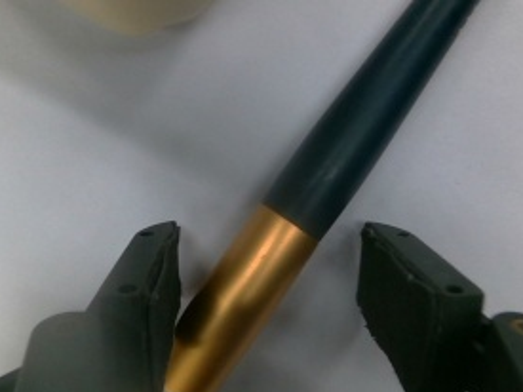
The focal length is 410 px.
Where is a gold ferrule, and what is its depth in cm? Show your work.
Location: (227, 314)
Edges: (203, 288), (259, 327)
Size in the image = sqrt((259 - 203)**2 + (327 - 288)**2) = 68 px
Physical size ~ 1.6 cm
Distance from the camera = focal length * physical size / size in the image = 410 * 1.6 / 68 = 9.6 cm
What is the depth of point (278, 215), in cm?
9.2
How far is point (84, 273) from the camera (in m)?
0.111
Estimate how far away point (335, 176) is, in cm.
9.1
